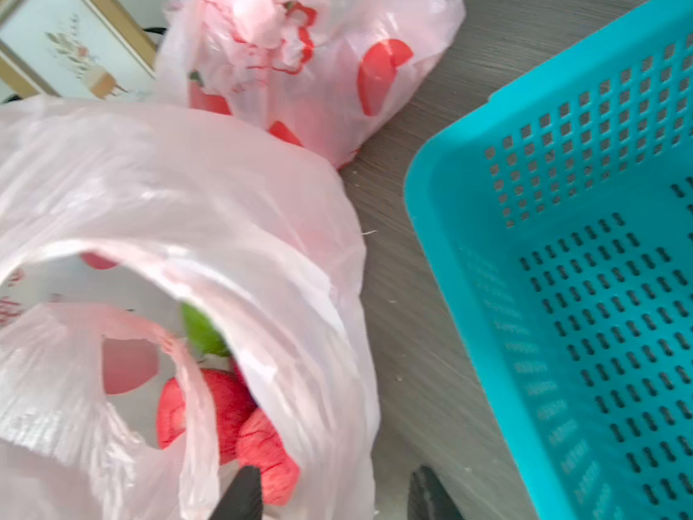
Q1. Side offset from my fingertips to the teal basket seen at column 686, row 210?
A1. It comes to 21.1cm to the right.

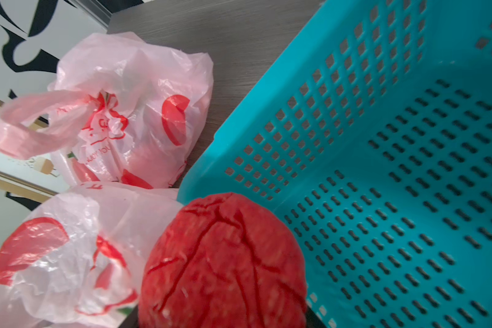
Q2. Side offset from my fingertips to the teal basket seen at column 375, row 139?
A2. It comes to 13.0cm to the right.

